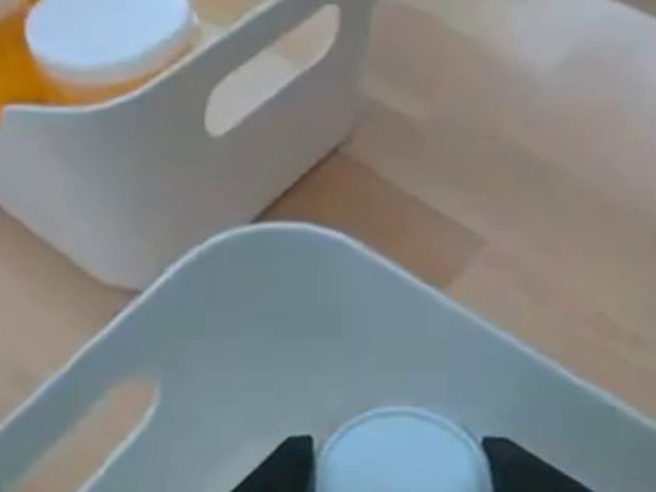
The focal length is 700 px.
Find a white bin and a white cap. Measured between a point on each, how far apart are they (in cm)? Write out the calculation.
White bin: at (133, 175), depth ≈ 18.0 cm
White cap: at (113, 24), depth ≈ 18.5 cm
Difference in the image plane ≈ 4.2 cm
Depth difference = 18.5 − 18.0 = 0.5 cm
Distance = √(difference in the image plane² + depth difference²) = √(4.2² + 0.5²) = 4.2 cm
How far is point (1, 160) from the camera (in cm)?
19.8
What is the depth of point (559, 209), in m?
0.25
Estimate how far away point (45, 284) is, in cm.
23.0
